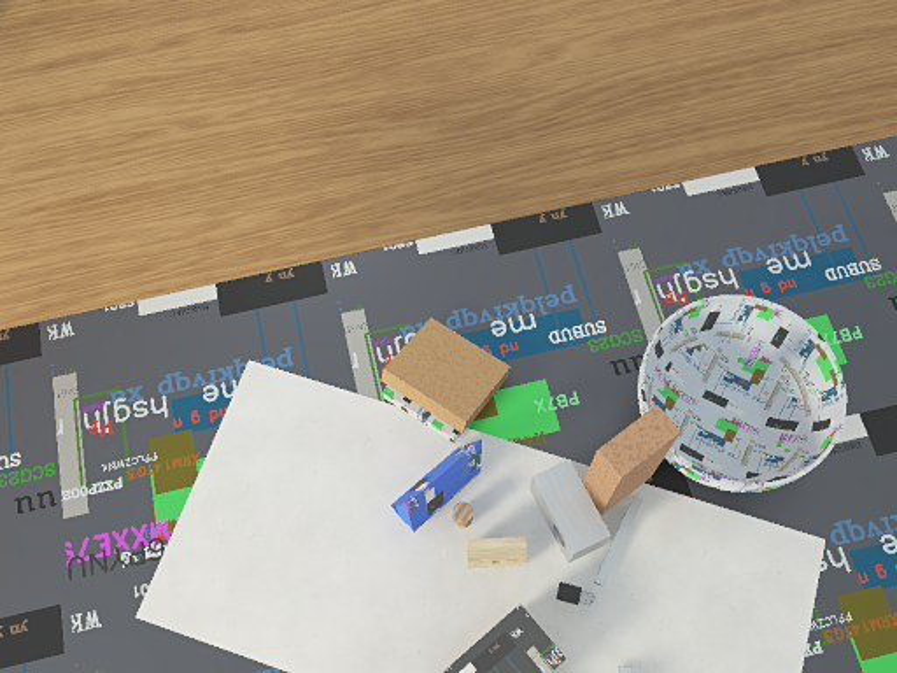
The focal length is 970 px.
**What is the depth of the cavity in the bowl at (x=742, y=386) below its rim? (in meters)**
0.101 meters

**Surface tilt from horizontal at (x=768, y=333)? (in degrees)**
68°

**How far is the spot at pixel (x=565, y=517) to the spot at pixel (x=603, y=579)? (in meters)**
0.084 meters

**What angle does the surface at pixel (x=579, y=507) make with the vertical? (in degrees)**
90°

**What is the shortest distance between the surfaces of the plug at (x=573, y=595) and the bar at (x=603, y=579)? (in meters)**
0.012 meters

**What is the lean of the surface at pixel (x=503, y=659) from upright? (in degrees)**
90°

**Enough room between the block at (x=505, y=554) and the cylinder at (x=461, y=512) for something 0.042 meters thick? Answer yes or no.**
no

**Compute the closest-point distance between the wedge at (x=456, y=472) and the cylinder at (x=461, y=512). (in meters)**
0.014 meters

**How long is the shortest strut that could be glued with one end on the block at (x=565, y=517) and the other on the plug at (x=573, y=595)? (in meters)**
0.023 meters

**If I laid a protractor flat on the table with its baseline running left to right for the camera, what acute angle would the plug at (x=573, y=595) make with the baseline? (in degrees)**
15°

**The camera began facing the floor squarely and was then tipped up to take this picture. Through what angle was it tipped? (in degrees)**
23°

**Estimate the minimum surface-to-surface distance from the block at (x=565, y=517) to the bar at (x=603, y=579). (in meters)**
0.006 meters

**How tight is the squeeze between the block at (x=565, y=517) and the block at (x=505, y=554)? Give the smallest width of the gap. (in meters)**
0.034 meters

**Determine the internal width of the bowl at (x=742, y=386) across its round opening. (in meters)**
0.206 meters

